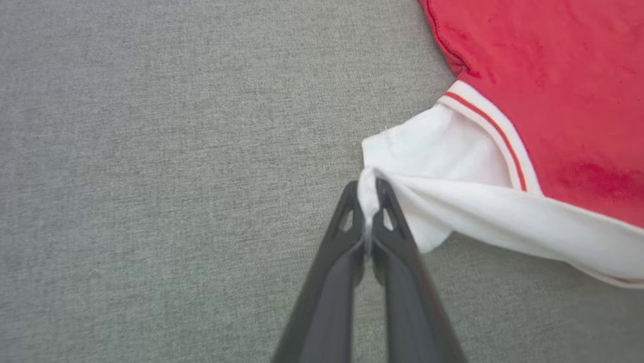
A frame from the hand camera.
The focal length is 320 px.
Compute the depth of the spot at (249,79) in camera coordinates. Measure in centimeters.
The camera is 17.1cm from the spot at (249,79).
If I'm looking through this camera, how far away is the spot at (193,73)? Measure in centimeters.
17.3cm, roughly.
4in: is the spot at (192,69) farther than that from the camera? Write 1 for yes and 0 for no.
1
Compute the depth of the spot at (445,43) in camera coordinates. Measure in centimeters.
I'd say 17.2cm.
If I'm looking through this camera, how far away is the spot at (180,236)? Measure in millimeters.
148mm, roughly.
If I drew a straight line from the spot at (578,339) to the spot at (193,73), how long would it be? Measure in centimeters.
roughly 23.4cm
